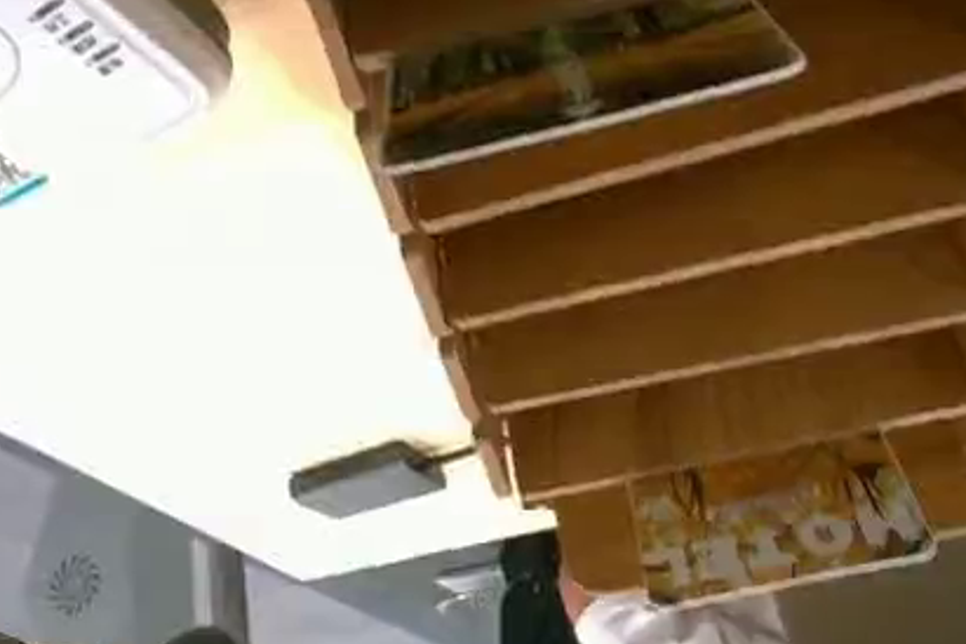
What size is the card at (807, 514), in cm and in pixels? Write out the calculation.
Physical span ≈ 5.3 cm
Endpoints: (640, 547), (912, 494)
Span in the image = √((912 - 640)² + (547 - 494)²) = 277 px
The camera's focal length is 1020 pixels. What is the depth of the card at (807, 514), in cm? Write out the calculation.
Depth = focal length · physical span / span in the image = 1020 · 5.3 / 277 = 19.5 cm
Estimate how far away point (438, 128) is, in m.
0.139
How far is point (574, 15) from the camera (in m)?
0.153
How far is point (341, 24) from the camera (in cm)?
15.8
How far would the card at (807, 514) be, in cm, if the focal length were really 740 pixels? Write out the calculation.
Depth = focal length · physical span / span in the image = 740 · 5.3 / 277 = 14.2 cm
